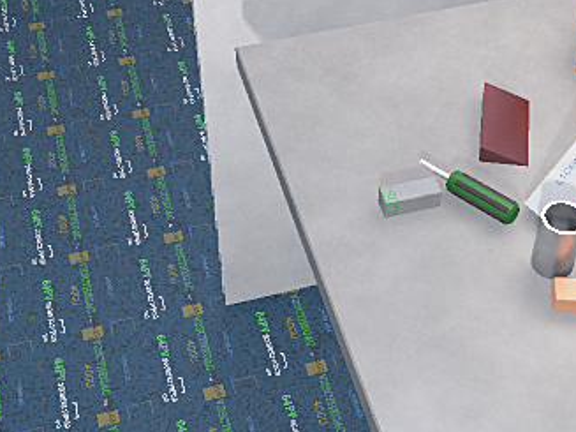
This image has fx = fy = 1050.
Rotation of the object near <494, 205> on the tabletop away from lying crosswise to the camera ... 41°
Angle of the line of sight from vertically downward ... 42°
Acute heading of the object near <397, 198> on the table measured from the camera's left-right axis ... 14°
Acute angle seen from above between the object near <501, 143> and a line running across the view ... 81°
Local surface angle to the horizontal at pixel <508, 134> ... 22°
